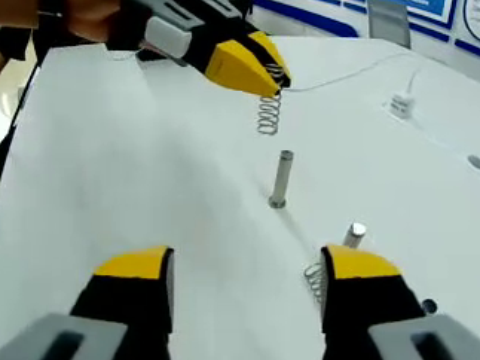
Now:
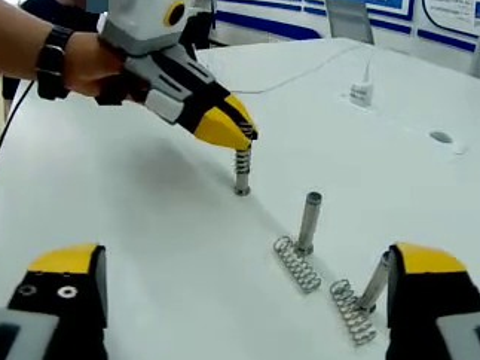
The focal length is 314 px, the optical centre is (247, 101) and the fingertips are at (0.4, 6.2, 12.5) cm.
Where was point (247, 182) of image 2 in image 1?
[284, 195]
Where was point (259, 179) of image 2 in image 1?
[294, 192]
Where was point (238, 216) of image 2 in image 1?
[271, 229]
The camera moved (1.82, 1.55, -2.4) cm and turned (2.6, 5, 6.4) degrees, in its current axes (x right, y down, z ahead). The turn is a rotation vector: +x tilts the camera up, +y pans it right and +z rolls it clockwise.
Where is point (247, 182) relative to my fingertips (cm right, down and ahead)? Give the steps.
Match in image 1: (284, 195)
Lens distortion: small
With the camera's turn undone = (284, 195) rotated by (-2.6, -5, -6.4) degrees = (268, 207)
Disparity in y = 207 - 182 = 25 px
Pixels from centre = 207 - 101 = 106 px
Depth = (focal length · move down - pixels from centre · move ahead) / disparity = (314 · 1.55 - 106 · (-2.4)) / 25 = (486.7 - (-254.4)) / 25 = 741.1 / 25 = 29.6 cm
Right of the camera = (x - centre x) · depth / focal length = (247 - 247) · 29.6 / 314 = 0.0 cm
Down from the camera = (y - centre y) · depth / focal length = (182 - 101) · 29.6 / 314 = 7.6 cm
Offset = (right, down, depth) - fingertips = (0.0, 7.6, 29.6) - (0.4, 6.2, 12.5) = (-0.4, 1.4, 17.1) cm
Between the fingers? no
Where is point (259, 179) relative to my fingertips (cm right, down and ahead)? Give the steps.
Match in image 1: (294, 192)
Lens distortion: too large to triangulate
Depth by eye ≈ 32.9 cm
Right of the camera = (x - centre x) · depth / focal length = (259 - 247) · 32.9 / 314 = 1.3 cm
Down from the camera = (y - centre y) · depth / focal length = (179 - 101) · 32.9 / 314 = 8.2 cm
Offset = (right, down, depth) - fingertips = (1.3, 8.2, 32.9) - (0.4, 6.2, 12.5) = (0.9, 2.0, 20.4) cm
Between the fingers? no
